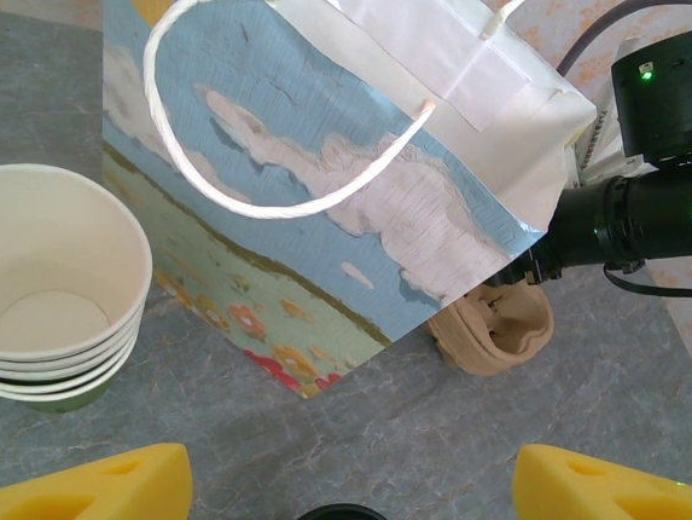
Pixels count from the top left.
Question: Looking from the camera, on which side of the brown cup carrier at column 476, row 328 would you fail to find the white twine handle at column 162, row 28, right or left?
Answer: right

Question: Suppose one were moved onto the camera's line of sight to the other, both keeping their distances. Which of the brown cup carrier at column 476, row 328 or the white twine handle at column 162, row 28 would do the blocking?
Answer: the white twine handle

Question: Pulled directly away from the camera, would the brown cup carrier at column 476, row 328 lead the way ahead of the white twine handle at column 162, row 28?
Answer: yes

Question: A horizontal scan of the image sees the white twine handle at column 162, row 28 before the brown cup carrier at column 476, row 328. At which edge, right or left, does the scan finish?
Answer: right

